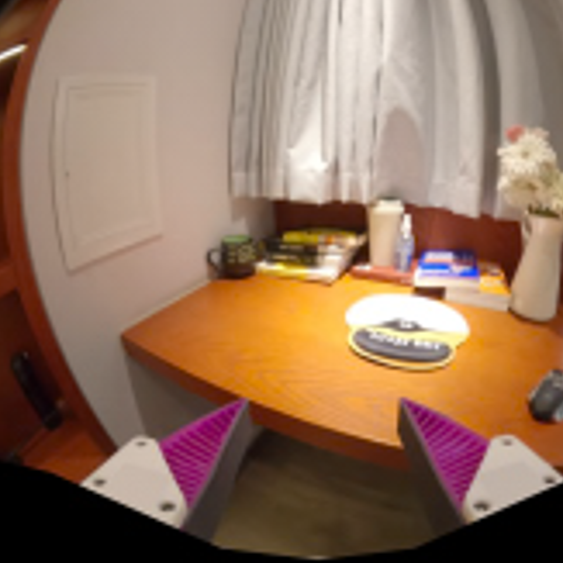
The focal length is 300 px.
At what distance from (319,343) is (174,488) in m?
0.385

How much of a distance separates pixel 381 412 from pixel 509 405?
163mm

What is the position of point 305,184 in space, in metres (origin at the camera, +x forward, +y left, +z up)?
(0.742, -0.057, 0.246)

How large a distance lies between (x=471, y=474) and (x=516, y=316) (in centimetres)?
53.9

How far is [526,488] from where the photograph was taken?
0.048 m

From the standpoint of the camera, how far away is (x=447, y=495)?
0.064m

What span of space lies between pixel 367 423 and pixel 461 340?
0.723ft

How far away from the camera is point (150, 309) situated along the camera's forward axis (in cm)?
60.1

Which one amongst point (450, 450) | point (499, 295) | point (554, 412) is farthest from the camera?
point (499, 295)

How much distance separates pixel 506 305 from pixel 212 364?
539 millimetres

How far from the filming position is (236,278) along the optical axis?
738 millimetres

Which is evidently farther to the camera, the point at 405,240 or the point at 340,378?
the point at 405,240

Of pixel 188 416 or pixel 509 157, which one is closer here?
pixel 509 157

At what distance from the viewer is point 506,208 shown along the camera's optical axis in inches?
20.16

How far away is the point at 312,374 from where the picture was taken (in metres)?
0.377

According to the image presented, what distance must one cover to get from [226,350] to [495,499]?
0.425m

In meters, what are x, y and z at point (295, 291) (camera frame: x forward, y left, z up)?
(0.635, -0.028, -0.021)

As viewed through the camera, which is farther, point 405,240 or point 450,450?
point 405,240

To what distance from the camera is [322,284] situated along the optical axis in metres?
0.657

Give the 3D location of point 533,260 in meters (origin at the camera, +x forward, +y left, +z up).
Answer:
(0.402, -0.449, 0.040)

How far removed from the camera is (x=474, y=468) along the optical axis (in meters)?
0.071

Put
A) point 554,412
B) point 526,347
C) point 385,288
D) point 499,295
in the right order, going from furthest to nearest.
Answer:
point 385,288
point 499,295
point 526,347
point 554,412

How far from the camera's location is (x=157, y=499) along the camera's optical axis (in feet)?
0.215
